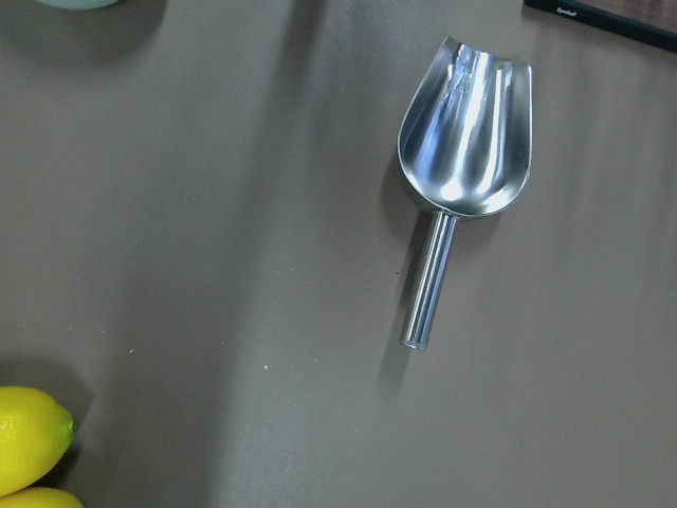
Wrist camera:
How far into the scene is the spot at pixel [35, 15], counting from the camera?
around 36.0 centimetres

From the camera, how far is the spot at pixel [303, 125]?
around 37.4 centimetres

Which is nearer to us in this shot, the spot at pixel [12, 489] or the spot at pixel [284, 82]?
the spot at pixel [12, 489]

